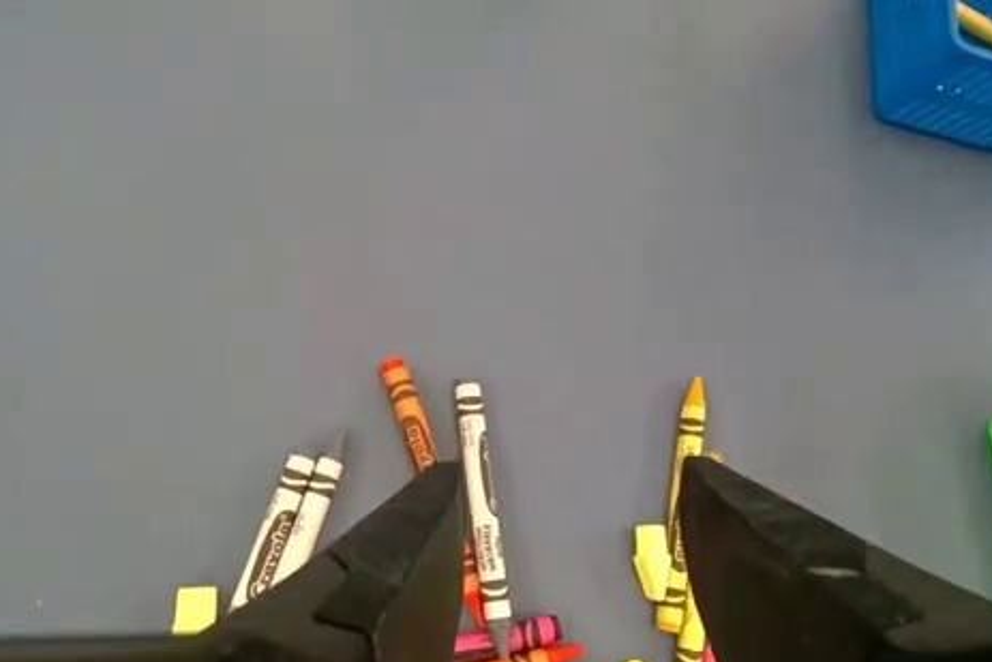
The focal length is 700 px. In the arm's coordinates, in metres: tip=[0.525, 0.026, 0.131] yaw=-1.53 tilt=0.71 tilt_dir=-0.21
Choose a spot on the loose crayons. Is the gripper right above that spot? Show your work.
Loose crayons: pixel (487, 534)
Where the gripper would land: (454, 562)
Error right in the image ≈ 0.009 m
Error up in the image ≈ 0.009 m
Image right, in the arm's axes = (cos(yaw), sin(yaw)) = (cos(-1.53), sin(-1.53)) = (0.041, -0.999)
Image up, in the arm's axes = (-sin(yaw), cos(yaw)) = (0.999, 0.041)
Move = error right × image right + error up × image up = 0.009 × (0.041, -0.999) + 0.009 × (0.999, 0.041) = (0.009, -0.009) m
Target = tip + move = (0.525, 0.026) + (0.009, -0.009) = (0.534, 0.017) m
Distance to move = √(0.009² + (-0.009)²) = 0.013 m
Lined up (within 0.02 m)? 0.013 < 0.02, so yes
